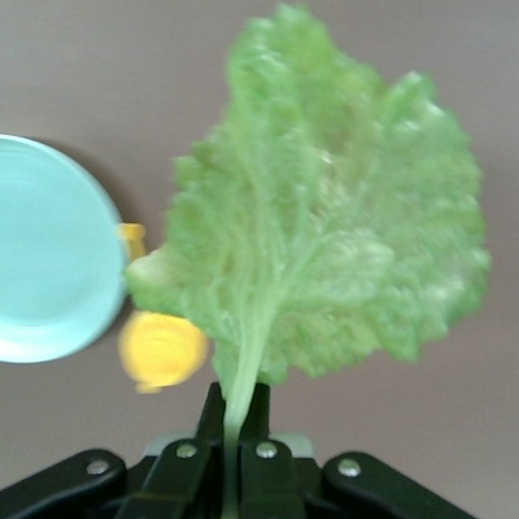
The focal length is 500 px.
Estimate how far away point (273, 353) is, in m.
0.195
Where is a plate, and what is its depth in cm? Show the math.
Pixel: (4, 256)
Opposite edges: (2, 135), (2, 360)
Size in the image = 360 - 135 = 225 px
Actual size ≈ 19.6 cm
Distance from the camera = focal length · actual size / size in the image = 500 · 19.6 / 225 = 43.6 cm
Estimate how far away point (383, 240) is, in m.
0.173
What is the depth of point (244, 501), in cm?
9.3
